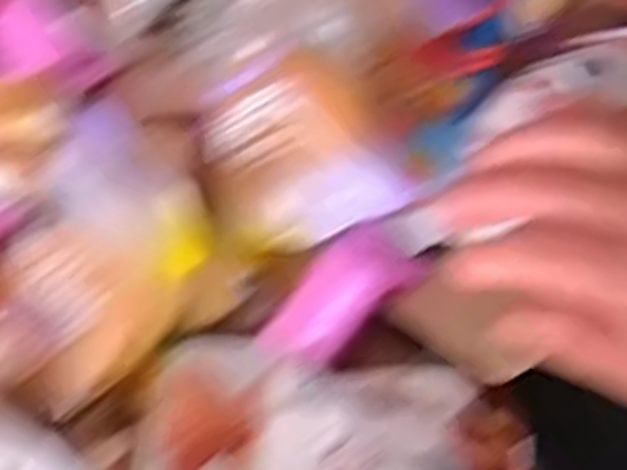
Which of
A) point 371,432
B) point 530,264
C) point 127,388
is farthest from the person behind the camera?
point 127,388

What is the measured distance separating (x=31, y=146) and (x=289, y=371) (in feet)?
0.473

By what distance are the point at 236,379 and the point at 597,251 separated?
15.8cm

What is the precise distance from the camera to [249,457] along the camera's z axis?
43.2 cm

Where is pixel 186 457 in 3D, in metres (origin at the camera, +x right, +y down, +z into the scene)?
(-0.048, 0.084, 0.432)

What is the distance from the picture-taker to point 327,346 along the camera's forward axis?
0.446 m

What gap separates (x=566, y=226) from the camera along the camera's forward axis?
14.61 inches

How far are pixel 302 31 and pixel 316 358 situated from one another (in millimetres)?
146

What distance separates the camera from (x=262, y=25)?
0.493 meters

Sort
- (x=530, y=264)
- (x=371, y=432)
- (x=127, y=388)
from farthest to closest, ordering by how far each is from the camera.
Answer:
(x=127, y=388)
(x=371, y=432)
(x=530, y=264)

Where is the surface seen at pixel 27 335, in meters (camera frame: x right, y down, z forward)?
(-0.111, 0.039, 0.448)

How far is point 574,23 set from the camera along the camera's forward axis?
1.793 feet

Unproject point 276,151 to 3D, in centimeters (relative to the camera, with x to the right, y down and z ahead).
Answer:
(-1.5, -3.4, 45.2)

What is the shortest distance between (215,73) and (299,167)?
0.241 feet

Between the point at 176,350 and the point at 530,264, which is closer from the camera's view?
the point at 530,264

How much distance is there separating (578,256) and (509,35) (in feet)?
0.630

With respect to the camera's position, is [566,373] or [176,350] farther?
[176,350]

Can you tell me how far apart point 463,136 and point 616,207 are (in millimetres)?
133

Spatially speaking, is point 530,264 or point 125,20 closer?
point 530,264

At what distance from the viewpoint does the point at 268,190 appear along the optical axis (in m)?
0.464

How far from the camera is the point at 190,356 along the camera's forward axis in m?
0.456

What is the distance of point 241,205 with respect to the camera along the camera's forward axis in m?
0.471

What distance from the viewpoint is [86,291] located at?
442 millimetres
